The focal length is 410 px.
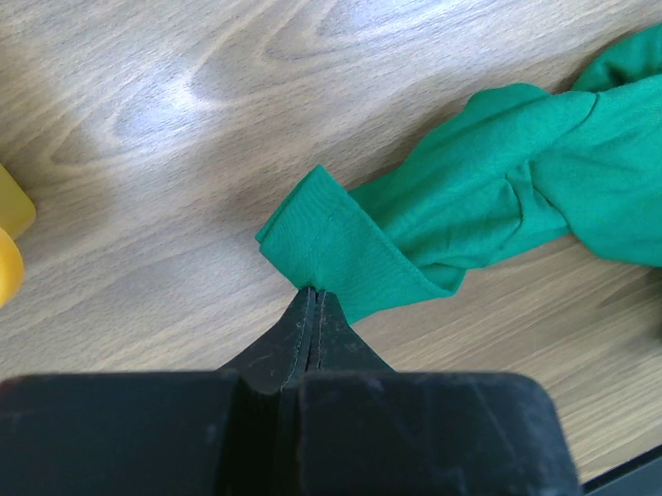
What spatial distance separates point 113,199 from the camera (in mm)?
173

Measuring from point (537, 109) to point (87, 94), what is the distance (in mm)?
187

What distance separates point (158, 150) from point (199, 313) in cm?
8.1

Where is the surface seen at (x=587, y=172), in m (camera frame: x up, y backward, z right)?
(0.041, -0.203, 0.128)

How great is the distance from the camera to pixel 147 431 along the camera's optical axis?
0.03 m

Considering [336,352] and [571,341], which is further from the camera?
[571,341]

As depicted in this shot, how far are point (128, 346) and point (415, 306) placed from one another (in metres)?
0.15

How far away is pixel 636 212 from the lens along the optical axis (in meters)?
0.21

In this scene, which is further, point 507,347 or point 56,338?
point 507,347

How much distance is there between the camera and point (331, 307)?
0.12 metres

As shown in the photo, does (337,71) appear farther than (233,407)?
Yes

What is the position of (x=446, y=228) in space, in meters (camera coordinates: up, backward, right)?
(0.012, -0.196, 0.054)

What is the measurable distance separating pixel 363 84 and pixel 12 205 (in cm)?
14.6

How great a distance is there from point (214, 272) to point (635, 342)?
0.29 meters

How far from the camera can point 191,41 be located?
15.6 cm

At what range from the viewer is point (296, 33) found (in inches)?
6.41

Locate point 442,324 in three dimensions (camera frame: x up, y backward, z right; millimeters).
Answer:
(-42, -238, 64)

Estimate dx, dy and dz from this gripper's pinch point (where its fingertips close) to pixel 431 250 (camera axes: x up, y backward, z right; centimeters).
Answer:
(1.8, -4.2, 5.2)

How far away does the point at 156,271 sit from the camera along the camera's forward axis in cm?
18.9

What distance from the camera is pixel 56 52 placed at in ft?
0.49

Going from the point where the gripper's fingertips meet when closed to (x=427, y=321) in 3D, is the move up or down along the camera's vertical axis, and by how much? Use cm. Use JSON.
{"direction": "down", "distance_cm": 2.3}

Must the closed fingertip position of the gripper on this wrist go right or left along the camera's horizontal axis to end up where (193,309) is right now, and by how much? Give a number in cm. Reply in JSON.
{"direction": "left", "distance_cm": 6.4}

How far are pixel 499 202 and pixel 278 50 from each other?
12.5cm

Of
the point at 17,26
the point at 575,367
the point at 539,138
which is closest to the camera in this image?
the point at 17,26

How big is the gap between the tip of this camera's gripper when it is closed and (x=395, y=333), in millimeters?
98

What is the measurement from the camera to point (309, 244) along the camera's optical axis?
148 mm

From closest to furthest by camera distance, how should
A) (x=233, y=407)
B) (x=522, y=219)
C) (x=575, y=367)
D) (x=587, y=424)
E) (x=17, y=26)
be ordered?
(x=233, y=407) < (x=17, y=26) < (x=522, y=219) < (x=575, y=367) < (x=587, y=424)
